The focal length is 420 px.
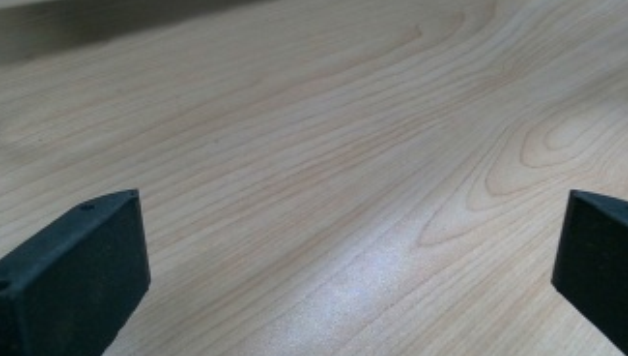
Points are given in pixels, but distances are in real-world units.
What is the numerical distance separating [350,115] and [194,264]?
0.091 metres

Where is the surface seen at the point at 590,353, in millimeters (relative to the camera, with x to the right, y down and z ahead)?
(70, 45, 107)

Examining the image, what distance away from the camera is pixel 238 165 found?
0.149 metres

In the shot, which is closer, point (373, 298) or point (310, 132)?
point (373, 298)

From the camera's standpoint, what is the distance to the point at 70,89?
0.176 m

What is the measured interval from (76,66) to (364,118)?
13.2cm

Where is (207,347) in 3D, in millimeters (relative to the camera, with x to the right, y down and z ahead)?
(-26, 41, 101)

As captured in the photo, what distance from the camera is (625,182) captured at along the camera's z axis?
157mm

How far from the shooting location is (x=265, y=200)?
0.452 feet

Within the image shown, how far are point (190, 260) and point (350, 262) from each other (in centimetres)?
4.6

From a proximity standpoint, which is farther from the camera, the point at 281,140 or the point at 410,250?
the point at 281,140

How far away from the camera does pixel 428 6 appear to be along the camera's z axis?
0.266 meters

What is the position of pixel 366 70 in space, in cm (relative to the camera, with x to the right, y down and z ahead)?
(2.5, -5.2, 20.3)

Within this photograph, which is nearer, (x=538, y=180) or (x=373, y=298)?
(x=373, y=298)

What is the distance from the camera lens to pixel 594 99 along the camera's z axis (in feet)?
0.654

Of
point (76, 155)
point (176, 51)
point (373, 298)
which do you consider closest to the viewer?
point (373, 298)

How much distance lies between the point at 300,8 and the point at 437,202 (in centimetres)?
16.2

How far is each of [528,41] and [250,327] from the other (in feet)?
0.741

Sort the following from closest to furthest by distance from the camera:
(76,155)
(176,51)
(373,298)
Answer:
1. (373,298)
2. (76,155)
3. (176,51)

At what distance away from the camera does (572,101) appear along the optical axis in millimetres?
197

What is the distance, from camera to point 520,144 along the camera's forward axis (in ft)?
0.557

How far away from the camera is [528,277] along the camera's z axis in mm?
123

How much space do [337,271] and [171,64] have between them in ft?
0.432
